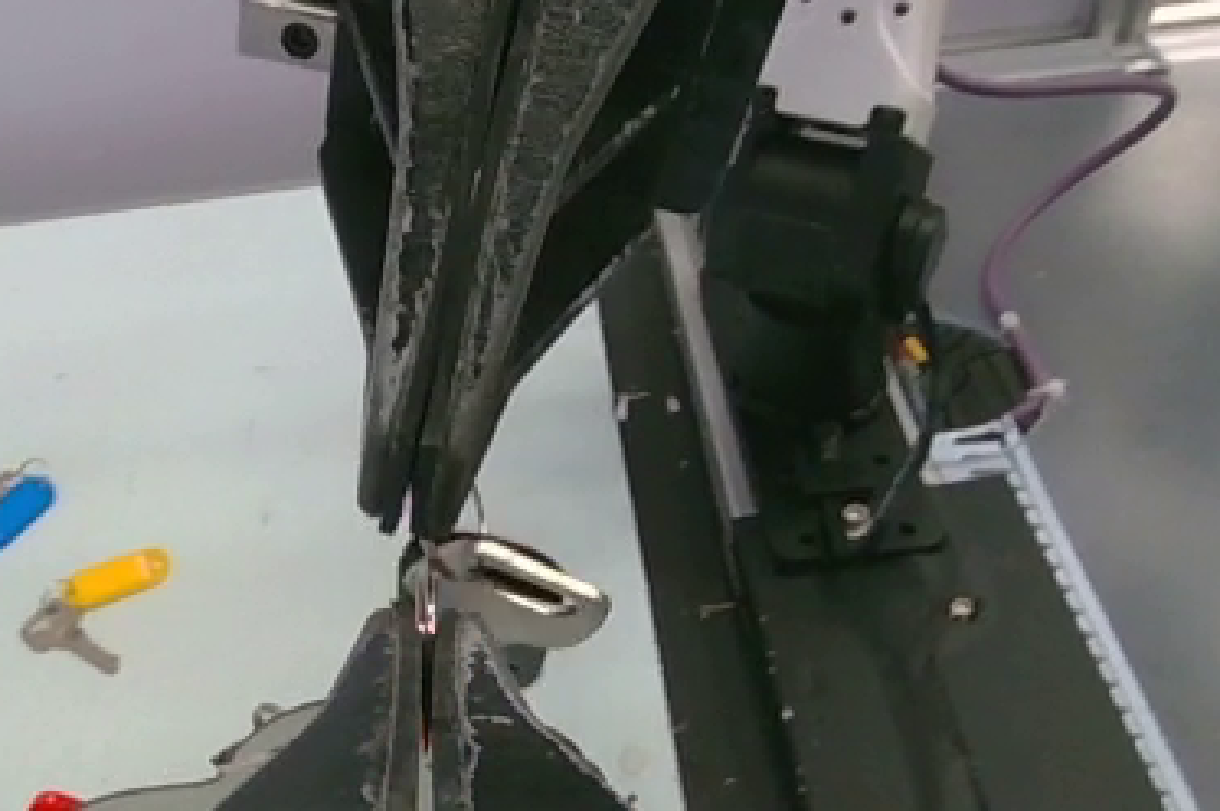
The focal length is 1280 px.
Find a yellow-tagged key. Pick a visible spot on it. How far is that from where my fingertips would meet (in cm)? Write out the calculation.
Where the fingertips would meet: pixel (424, 638), depth ~ 14.9 cm
Yellow-tagged key: pixel (106, 583), depth ~ 56.3 cm
Forward = object depth - fingertip depth = 56.3 - 14.9 = 41.4 cm
Right of the fingertips ~ -14.5 cm
Down from the fingertips ~ 2.5 cm
Straight-line distance = sqrt(forward**2 + right**2 + down**2) = sqrt(41.4**2 + (-14.5)**2 + 2.5**2) = 43.9 cm
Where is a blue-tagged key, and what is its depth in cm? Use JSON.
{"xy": [17, 495], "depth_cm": 60.8}
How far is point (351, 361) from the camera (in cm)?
65.2
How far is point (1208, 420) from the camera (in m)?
0.549
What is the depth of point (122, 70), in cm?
79.2
